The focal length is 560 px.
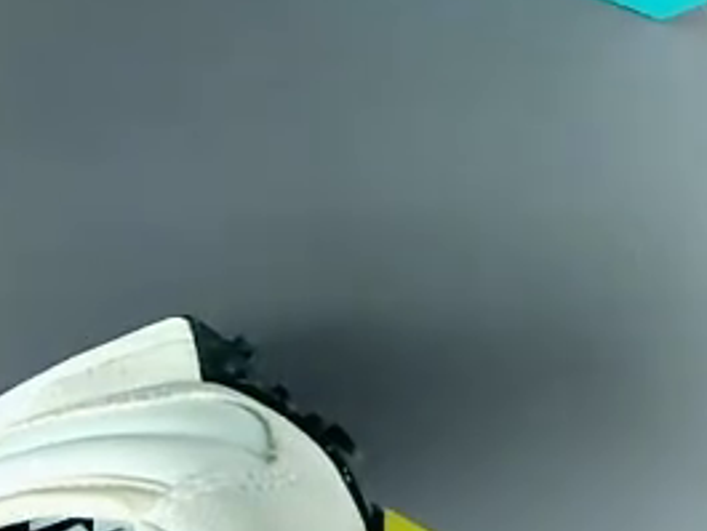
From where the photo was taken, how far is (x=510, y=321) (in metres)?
0.340

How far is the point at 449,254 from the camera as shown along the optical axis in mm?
324

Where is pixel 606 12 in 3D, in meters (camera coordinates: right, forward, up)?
(0.215, 0.411, 0.221)

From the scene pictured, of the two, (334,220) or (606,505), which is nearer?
(334,220)

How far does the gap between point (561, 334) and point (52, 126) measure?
331 mm

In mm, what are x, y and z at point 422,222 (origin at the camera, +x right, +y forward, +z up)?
(39, 318, 25)

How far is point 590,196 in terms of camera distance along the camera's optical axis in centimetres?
38.0

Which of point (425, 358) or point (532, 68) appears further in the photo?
point (532, 68)

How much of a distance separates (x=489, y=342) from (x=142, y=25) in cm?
26.8

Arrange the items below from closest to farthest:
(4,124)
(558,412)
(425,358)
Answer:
(4,124) → (425,358) → (558,412)

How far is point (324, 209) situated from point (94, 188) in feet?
0.386

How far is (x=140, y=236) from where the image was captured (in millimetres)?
253

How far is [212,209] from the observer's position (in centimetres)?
26.8

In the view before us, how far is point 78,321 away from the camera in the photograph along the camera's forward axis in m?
0.238

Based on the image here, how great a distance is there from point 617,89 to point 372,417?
325 millimetres

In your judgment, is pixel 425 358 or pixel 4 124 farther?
pixel 425 358

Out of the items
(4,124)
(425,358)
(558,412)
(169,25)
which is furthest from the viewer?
(558,412)

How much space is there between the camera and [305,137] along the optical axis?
29.1 centimetres

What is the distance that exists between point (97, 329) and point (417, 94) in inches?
8.66

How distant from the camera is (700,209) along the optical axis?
44.9 centimetres

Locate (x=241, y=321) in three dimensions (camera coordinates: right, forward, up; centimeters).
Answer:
(-5.5, 27.1, -2.7)

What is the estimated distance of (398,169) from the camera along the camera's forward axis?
313 millimetres

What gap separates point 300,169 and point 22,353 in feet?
0.546
